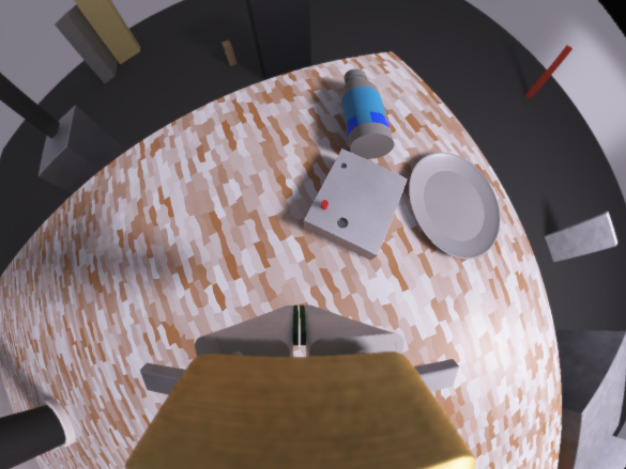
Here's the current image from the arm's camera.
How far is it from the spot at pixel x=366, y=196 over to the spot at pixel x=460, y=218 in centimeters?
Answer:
12.4 centimeters
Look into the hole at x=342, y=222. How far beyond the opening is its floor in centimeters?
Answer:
0.9 centimeters
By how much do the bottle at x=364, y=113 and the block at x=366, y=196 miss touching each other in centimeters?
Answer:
0.7 centimeters
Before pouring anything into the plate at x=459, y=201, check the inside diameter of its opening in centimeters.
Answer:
12.9 centimeters
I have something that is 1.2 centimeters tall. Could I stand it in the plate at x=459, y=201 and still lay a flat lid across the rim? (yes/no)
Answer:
no
